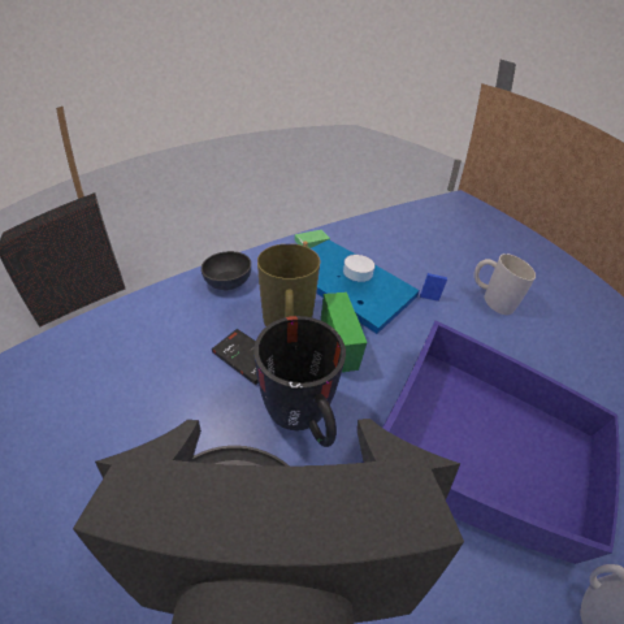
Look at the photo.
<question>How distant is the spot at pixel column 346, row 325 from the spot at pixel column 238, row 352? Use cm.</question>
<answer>14.7</answer>
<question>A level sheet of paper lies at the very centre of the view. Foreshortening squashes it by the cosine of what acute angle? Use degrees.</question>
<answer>46</answer>
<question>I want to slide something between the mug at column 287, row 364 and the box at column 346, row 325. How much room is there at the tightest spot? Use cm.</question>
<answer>2.6</answer>
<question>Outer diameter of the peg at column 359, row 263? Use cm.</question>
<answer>5.2</answer>
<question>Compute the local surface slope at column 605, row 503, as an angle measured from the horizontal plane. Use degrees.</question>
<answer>90</answer>
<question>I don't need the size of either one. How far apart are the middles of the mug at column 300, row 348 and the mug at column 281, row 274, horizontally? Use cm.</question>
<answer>14.8</answer>
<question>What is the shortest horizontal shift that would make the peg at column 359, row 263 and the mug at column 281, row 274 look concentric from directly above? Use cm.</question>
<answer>16.0</answer>
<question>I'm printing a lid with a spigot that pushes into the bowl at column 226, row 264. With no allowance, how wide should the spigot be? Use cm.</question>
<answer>8.1</answer>
